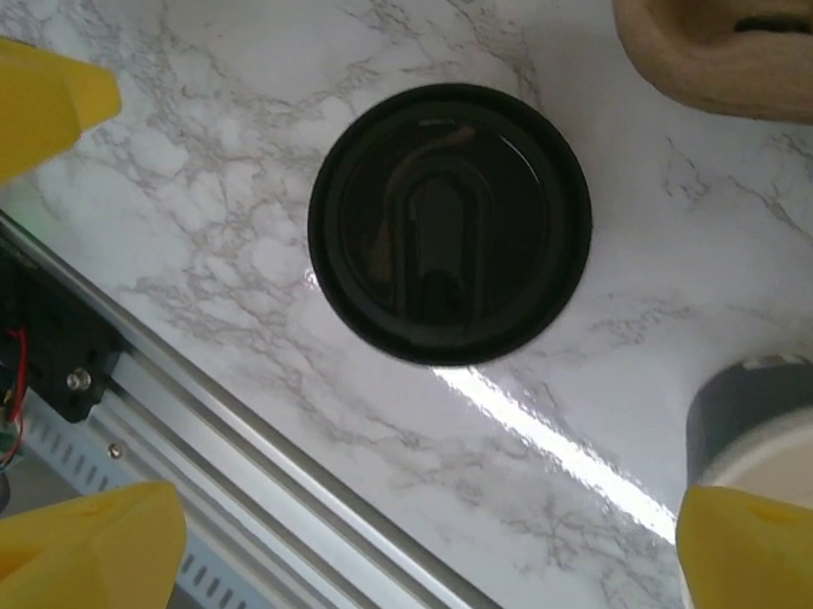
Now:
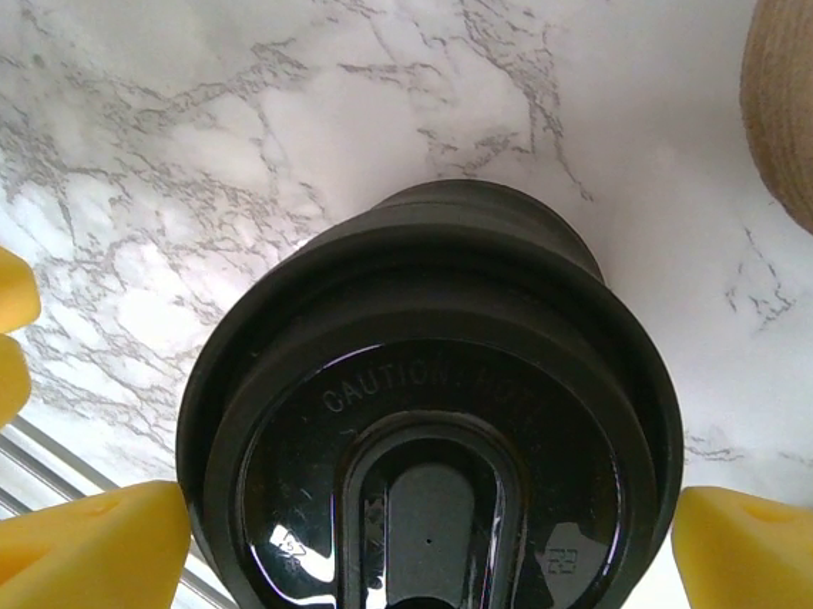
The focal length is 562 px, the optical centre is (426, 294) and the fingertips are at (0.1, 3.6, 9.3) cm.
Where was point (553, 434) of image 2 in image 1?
[505, 171]
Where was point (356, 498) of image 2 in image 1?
[404, 214]
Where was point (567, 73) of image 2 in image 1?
[537, 54]
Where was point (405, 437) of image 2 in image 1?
[424, 170]
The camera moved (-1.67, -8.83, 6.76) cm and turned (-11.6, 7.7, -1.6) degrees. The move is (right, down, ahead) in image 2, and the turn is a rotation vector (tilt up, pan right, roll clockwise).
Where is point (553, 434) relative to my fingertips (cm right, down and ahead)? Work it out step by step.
Match in image 1: (505, 171)
Lens distortion: small
With the camera's turn undone = (505, 171) rotated by (11.6, -7.7, 1.6) degrees = (437, 48)
Disparity in y = 48 - 434 = -386 px
Pixels from centre = 48 - 294 = -246 px
Depth = (focal length * move down - pixels from centre * move ahead) / disparity = (562 * (-8.83) - (-246) * 6.76) / (-386) = (-4962.46 - (-1662.96)) / (-386) = -3299.5 / (-386) = 8.5 cm
Right of the camera = (x - centre x) * depth / focal length = (553 - 426) * 8.5 / 562 = 1.9 cm
Down from the camera = (y - centre y) * depth / focal length = (434 - 294) * 8.5 / 562 = 2.1 cm
From the fingertips = (right, down, depth) - fingertips = (1.9, 2.1, 8.5) - (0.1, 3.6, 9.3) = (1.8, -1.5, -0.8) cm
Between the fingers? maybe
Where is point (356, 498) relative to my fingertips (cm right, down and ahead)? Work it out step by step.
Match in image 1: (404, 214)
Lens distortion: small
With the camera's turn undone = (404, 214) rotated by (11.6, -7.7, 1.6) degrees = (328, 89)
Disparity in y = 89 - 498 = -409 px
Pixels from centre = 89 - 294 = -205 px
Depth = (focal length * move down - pixels from centre * move ahead) / disparity = (562 * (-8.83) - (-205) * 6.76) / (-409) = (-4962.46 - (-1385.8)) / (-409) = -3576.66 / (-409) = 8.7 cm
Right of the camera = (x - centre x) * depth / focal length = (356 - 426) * 8.7 / 562 = -1.1 cm
Down from the camera = (y - centre y) * depth / focal length = (498 - 294) * 8.7 / 562 = 3.2 cm
From the fingertips = (right, down, depth) - fingertips = (-1.1, 3.2, 8.7) - (0.1, 3.6, 9.3) = (-1.2, -0.4, -0.6) cm
Between the fingers? yes
